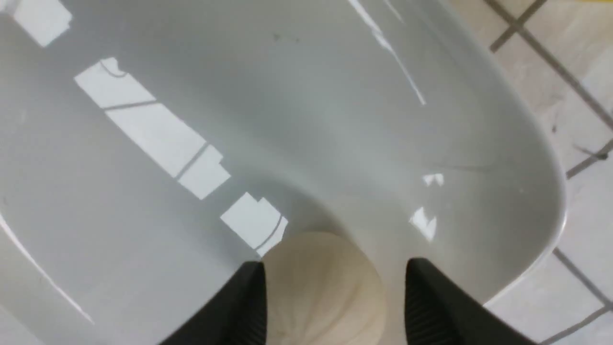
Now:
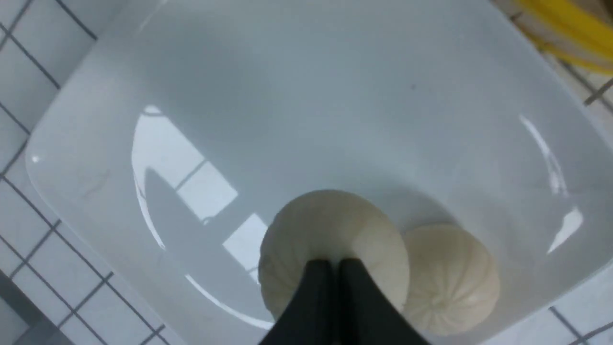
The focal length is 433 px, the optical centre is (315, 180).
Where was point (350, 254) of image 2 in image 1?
moved
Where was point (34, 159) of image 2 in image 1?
out of view
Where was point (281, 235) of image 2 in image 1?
moved
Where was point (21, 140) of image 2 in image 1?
out of view
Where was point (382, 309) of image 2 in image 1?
on the gripper
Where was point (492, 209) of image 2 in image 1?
[388, 197]
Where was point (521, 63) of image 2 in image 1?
out of view
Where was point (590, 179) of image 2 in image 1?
[500, 152]
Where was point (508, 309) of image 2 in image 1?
hidden
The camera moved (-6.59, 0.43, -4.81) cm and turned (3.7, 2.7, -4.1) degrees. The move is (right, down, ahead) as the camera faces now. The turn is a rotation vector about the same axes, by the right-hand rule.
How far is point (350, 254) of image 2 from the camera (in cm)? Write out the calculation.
In image 1: it moved, so can't triangulate
Estimated depth ≈ 11.4 cm
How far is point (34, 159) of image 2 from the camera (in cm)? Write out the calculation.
In image 1: out of view, so can't triangulate
Estimated depth ≈ 25.7 cm
